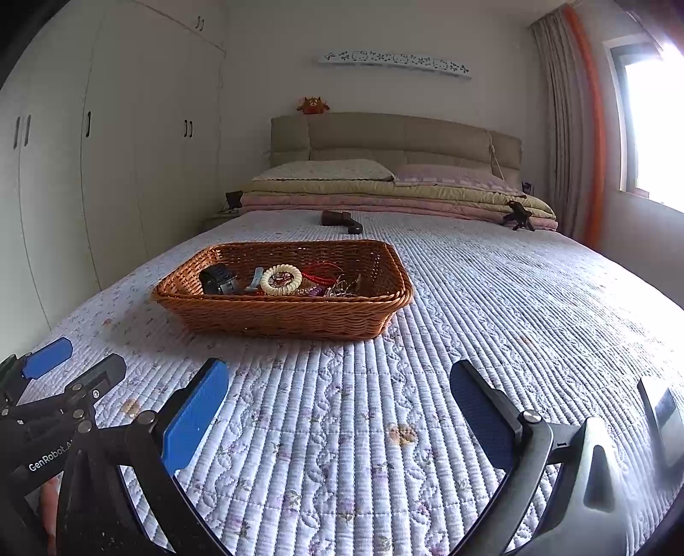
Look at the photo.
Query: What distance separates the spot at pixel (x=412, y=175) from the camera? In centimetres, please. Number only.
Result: 119.4
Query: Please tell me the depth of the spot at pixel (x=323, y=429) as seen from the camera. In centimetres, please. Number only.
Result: 17.5
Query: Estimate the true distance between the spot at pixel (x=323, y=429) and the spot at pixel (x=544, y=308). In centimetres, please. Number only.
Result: 38.2
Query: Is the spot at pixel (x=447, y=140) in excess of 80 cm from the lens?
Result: yes
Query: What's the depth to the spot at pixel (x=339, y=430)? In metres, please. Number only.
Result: 0.173
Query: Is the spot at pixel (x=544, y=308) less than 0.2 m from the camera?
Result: no
